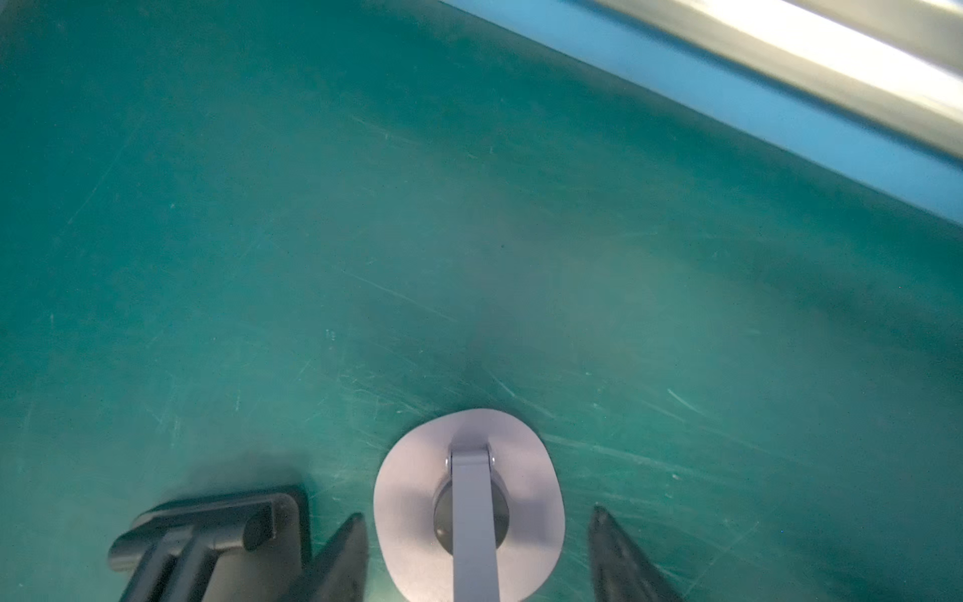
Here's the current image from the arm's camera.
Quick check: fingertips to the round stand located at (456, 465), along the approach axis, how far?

36 mm

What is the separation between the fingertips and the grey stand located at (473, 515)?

20 mm

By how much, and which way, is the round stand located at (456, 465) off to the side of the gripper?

6 mm to the left

